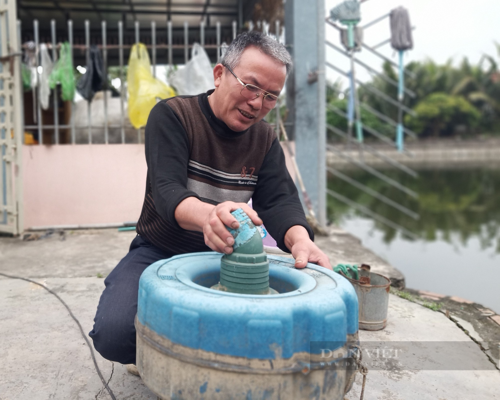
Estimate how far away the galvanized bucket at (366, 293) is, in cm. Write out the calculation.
Opposite edges: (362, 264), (380, 329)
True size ≈ 39.0 cm
Apparent size = sqrt((380 - 362)^2 + (329 - 264)^2) = 67 px
Focal length ≈ 430 px
Depth = focal length * true size / apparent size = 430 * 39.0 / 67 = 250.3 cm
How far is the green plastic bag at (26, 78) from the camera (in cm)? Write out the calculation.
Opposite edges: (24, 63), (26, 90)
True size ≈ 32.0 cm
Apparent size = sqrt((26 - 24)^2 + (90 - 63)^2) = 27 px
Depth = focal length * true size / apparent size = 430 * 32.0 / 27 = 509.6 cm
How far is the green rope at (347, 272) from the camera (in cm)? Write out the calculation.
Opposite edges: (333, 270), (358, 272)
True size ≈ 15.7 cm
Apparent size = sqrt((358 - 333)^2 + (272 - 270)^2) = 25 px
Depth = focal length * true size / apparent size = 430 * 15.7 / 25 = 270.0 cm
